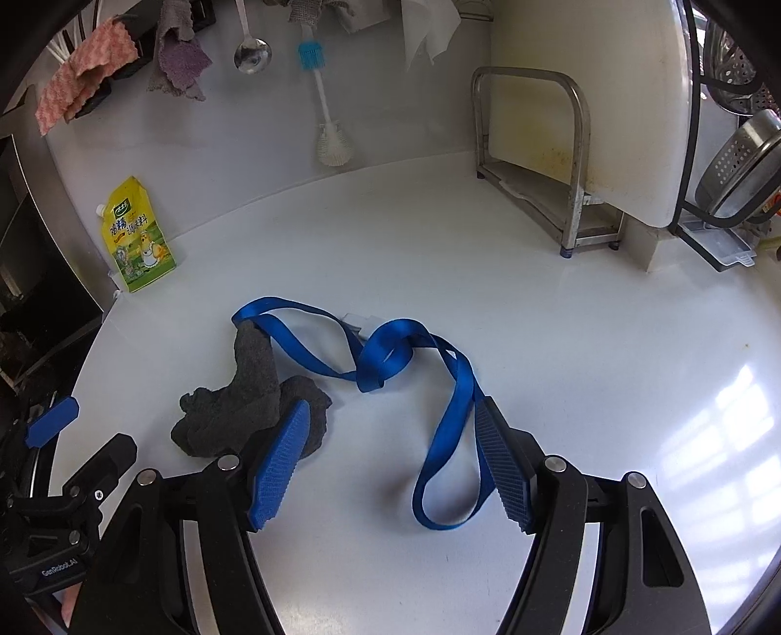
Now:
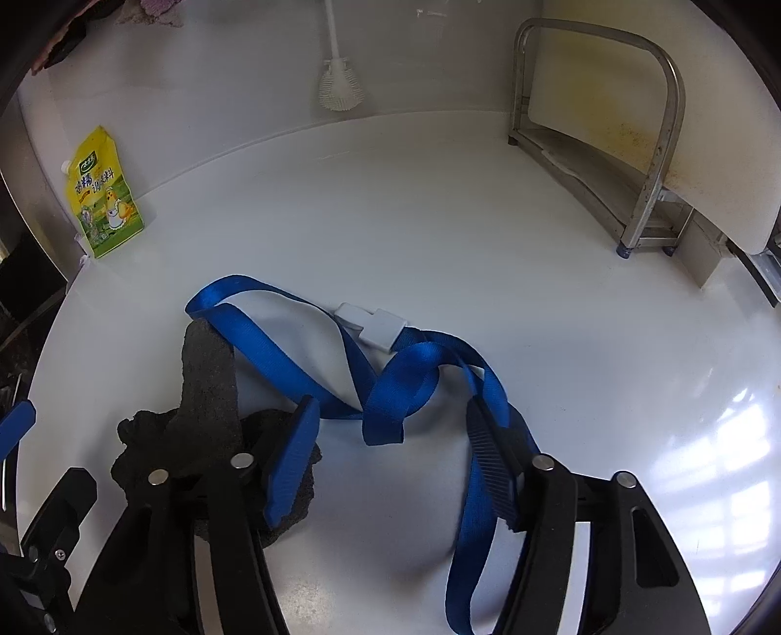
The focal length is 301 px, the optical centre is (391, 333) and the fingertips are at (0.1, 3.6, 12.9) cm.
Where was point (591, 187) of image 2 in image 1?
[537, 205]
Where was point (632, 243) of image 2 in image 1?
[570, 244]
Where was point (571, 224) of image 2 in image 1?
[524, 237]
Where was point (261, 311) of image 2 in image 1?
[289, 321]
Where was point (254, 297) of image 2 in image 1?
[283, 312]
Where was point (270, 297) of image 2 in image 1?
[294, 312]
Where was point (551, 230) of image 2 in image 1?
[504, 245]
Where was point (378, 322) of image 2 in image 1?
[370, 324]
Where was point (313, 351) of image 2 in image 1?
[324, 343]
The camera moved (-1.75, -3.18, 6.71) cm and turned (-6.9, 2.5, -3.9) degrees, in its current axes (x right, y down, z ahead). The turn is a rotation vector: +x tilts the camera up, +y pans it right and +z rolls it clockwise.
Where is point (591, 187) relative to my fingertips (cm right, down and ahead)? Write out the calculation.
Match in image 1: (537, 205)
Lens distortion: too large to triangulate
Estimated depth ≈ 19.0 cm
Right of the camera ≈ 16.9 cm
Down from the camera ≈ -12.3 cm
From the fingertips = (right, down, depth) − fingertips = (16.9, -12.3, 19.0) − (0.1, 3.6, 12.9) = (16.8, -15.9, 6.1) cm
Between the fingers? no
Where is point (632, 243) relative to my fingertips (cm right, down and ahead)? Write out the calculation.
Match in image 1: (570, 244)
Lens distortion: too large to triangulate
Estimated depth ≈ 16.0 cm
Right of the camera ≈ 17.6 cm
Down from the camera ≈ -6.6 cm
From the fingertips = (right, down, depth) − fingertips = (17.6, -6.6, 16.0) − (0.1, 3.6, 12.9) = (17.5, -10.2, 3.1) cm
Between the fingers? no
